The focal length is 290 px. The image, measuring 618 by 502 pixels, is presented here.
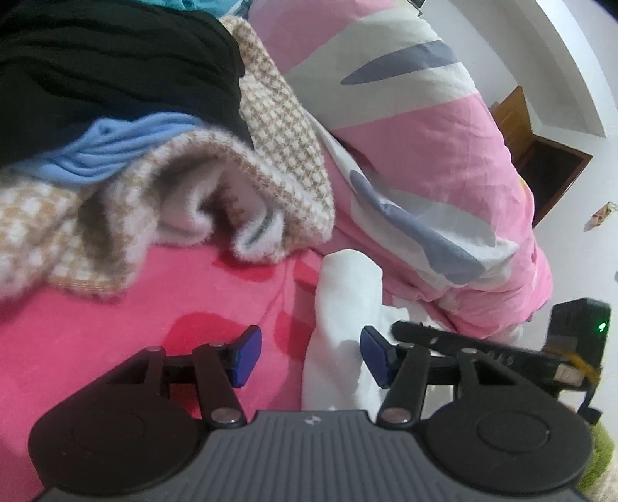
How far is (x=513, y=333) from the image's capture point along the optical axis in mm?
683

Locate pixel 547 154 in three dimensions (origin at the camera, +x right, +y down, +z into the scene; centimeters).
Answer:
(219.7, -100.6, 185.0)

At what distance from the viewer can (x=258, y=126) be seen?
0.24 m

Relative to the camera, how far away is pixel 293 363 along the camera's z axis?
18.4 cm

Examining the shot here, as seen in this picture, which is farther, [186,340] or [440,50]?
[440,50]

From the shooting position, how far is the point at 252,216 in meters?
0.21

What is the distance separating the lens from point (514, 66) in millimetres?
1718

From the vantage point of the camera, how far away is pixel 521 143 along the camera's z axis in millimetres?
1975

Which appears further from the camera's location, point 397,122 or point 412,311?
point 412,311

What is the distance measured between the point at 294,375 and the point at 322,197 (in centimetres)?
17.3

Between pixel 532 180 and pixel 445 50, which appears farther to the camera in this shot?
pixel 532 180

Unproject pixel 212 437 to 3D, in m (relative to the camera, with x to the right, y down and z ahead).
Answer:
(-0.022, 0.038, 0.052)

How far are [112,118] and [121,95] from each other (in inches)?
0.45

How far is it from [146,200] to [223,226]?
10.0cm

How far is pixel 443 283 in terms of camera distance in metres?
0.40

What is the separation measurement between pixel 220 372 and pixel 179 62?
0.15 m

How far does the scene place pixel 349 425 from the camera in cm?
5.8

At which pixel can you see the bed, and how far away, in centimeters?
(116, 309), 11.9 centimeters
